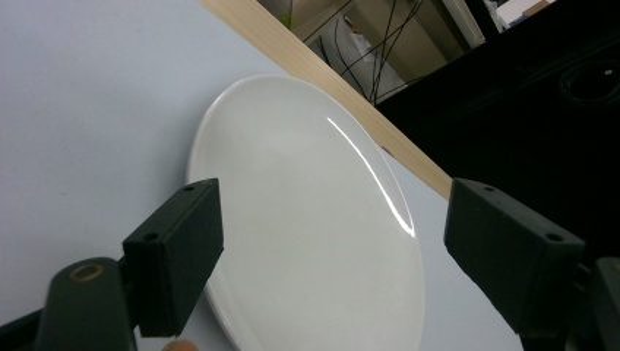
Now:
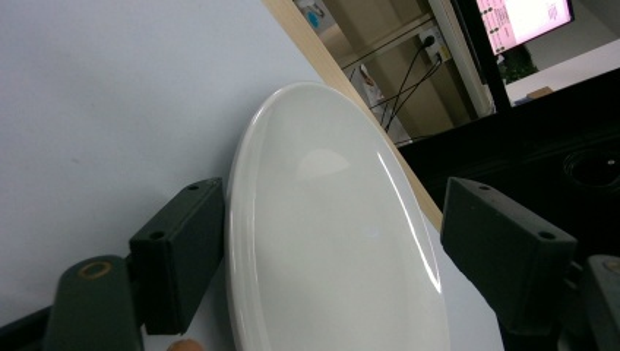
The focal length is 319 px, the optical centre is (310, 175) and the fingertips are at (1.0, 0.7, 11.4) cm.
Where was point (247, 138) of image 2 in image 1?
[198, 139]
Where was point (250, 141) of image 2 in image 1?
[200, 142]
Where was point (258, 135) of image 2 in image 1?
[210, 136]
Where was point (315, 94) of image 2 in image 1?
[266, 85]
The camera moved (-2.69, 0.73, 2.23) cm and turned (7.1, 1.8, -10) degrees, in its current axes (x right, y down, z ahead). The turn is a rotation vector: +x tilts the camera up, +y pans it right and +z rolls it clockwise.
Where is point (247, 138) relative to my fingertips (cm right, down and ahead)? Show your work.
Match in image 1: (198, 139)
Lens distortion: small
With the camera's turn undone = (198, 139) rotated by (-7.1, -1.8, 10) degrees = (192, 159)
Disparity in x = 192 − 247 = -55 px
Pixels from centre = 192 − 310 = -118 px
Depth = (focal length × move right − pixels from centre × move ahead) / disparity = (319 × (-2.69) − (-118) × 2.23) / (-55) = (-858.11 − (-263.14)) / (-55) = -594.97 / (-55) = 10.8 cm
Right of the camera = (x − centre x) × depth / focal length = (247 − 310) × 10.8 / 319 = -2.1 cm
Down from the camera = (y − centre y) × depth / focal length = (138 − 175) × 10.8 / 319 = -1.3 cm
Offset = (right, down, depth) − fingertips = (-2.1, -1.3, 10.8) − (1.0, 0.7, 11.4) = (-3.1, -2.0, -0.6) cm
If I closed now, would that point be between the fingertips? no
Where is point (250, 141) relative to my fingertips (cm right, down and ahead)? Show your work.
Match in image 1: (200, 142)
Lens distortion: small
With the camera's turn undone = (200, 142) rotated by (-7.1, -1.8, 10) degrees = (194, 162)
Disparity in x = 194 − 250 = -56 px
Pixels from centre = 194 − 310 = -116 px
Depth = (focal length × move right − pixels from centre × move ahead) / disparity = (319 × (-2.69) − (-116) × 2.23) / (-56) = (-858.11 − (-258.68)) / (-56) = -599.43 / (-56) = 10.7 cm
Right of the camera = (x − centre x) × depth / focal length = (250 − 310) × 10.7 / 319 = -2.0 cm
Down from the camera = (y − centre y) × depth / focal length = (141 − 175) × 10.7 / 319 = -1.1 cm
Offset = (right, down, depth) − fingertips = (-2.0, -1.1, 10.7) − (1.0, 0.7, 11.4) = (-3.0, -1.8, -0.7) cm
If I closed now, would that point be between the fingertips? no
